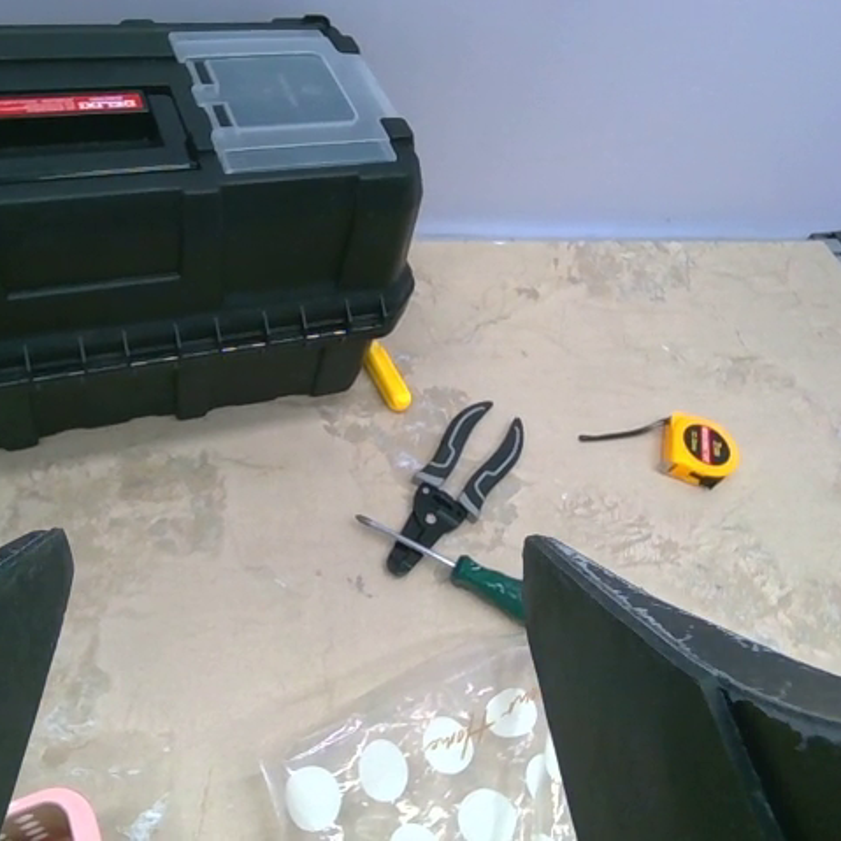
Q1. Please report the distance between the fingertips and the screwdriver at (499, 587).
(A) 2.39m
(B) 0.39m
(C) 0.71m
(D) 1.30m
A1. B

